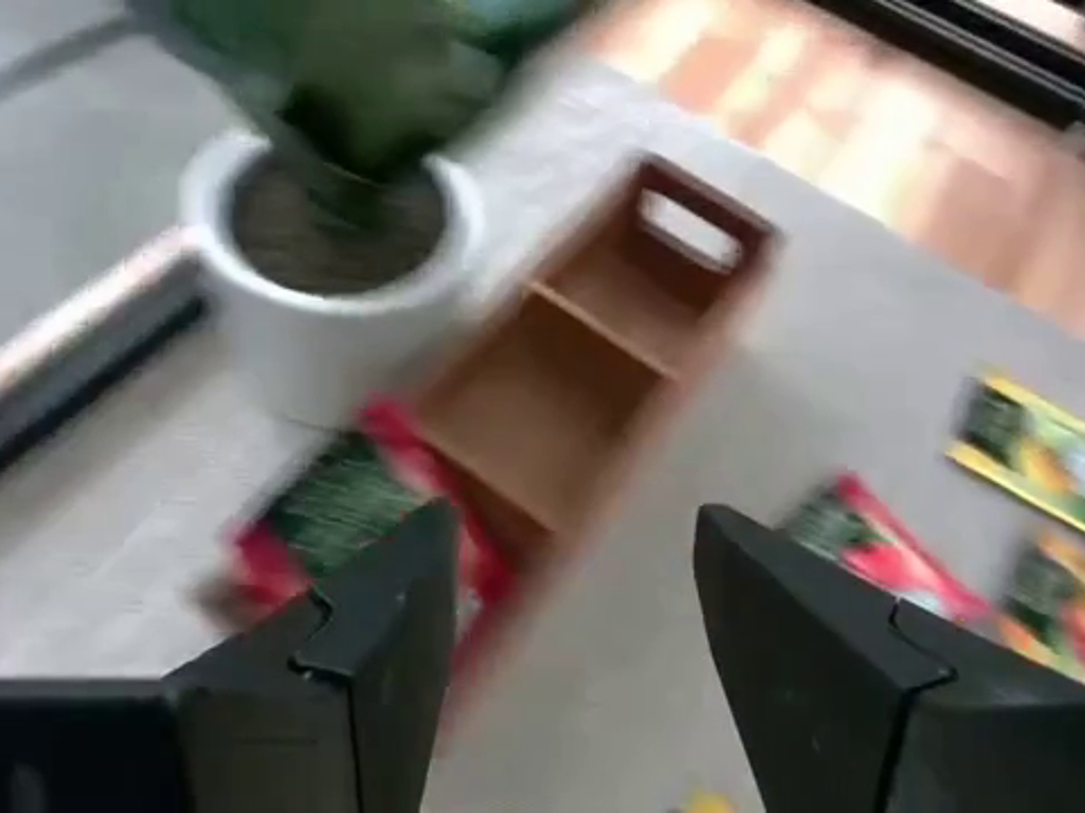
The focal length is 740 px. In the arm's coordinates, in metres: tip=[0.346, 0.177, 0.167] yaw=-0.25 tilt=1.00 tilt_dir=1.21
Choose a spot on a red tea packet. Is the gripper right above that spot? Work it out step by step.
Red tea packet: pixel (342, 509)
Going straight down, the gripper lands at: (481, 762)
Offset right in the picture ≈ -0.050 m
Offset up in the picture ≈ 0.057 m
Picture right, in the arm's axes = (cos(yaw), sin(yaw)) = (cos(-0.25), sin(-0.25)) = (0.969, -0.247)
Picture up, in the arm's axes = (-sin(yaw), cos(yaw)) = (0.247, 0.969)
Move = offset right × picture right + offset up × picture up = -0.050 × (0.969, -0.247) + 0.057 × (0.247, 0.969) = (-0.034, 0.068) m
Target = tip + move = (0.346, 0.177) + (-0.034, 0.068) = (0.312, 0.245) m
Distance to move = √((-0.034)² + 0.068²) = 0.076 m
Lined up (within 0.02 m)? 0.076 ≥ 0.02, so no
